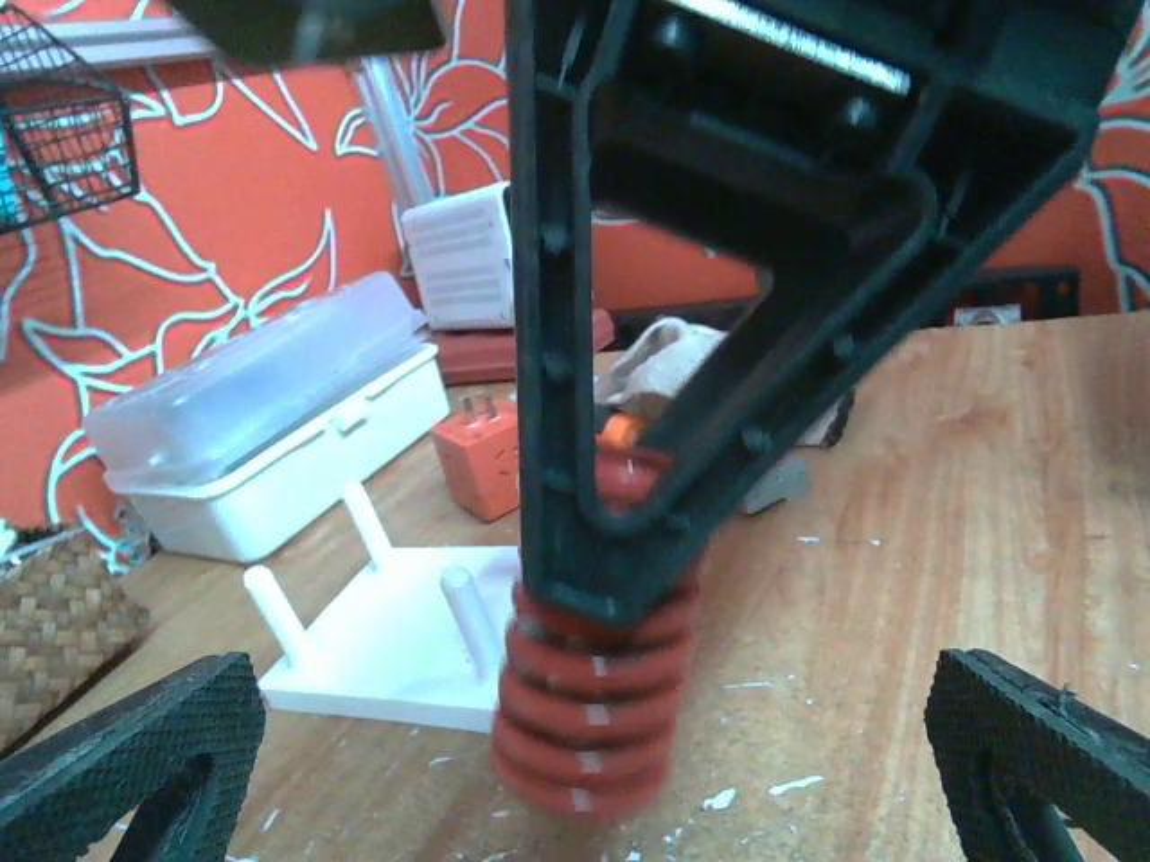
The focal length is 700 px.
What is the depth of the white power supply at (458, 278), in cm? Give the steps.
True size ≈ 14.4 cm
Endpoints: (455, 196), (460, 327)
Size in the image = √((460 − 455)² + (327 − 196)²) = 131 px
Distance from the camera = focal length × true size ÷ size in the image = 700 × 14.4 ÷ 131 = 76.9 cm
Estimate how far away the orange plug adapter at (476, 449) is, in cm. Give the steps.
True size ≈ 7.4 cm
Endpoints: (476, 410), (476, 516)
Size in the image = 516 − 410 = 106 px
Distance from the camera = focal length × true size ÷ size in the image = 700 × 7.4 ÷ 106 = 48.9 cm
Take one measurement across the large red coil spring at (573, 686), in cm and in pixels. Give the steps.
True size ≈ 2.7 cm
Endpoints: (502, 676), (678, 701)
Size in the image = √((678 − 502)² + (701 − 676)²) = 178 px
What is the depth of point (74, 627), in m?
0.412
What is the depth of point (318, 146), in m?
0.770
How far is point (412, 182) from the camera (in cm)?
84.7
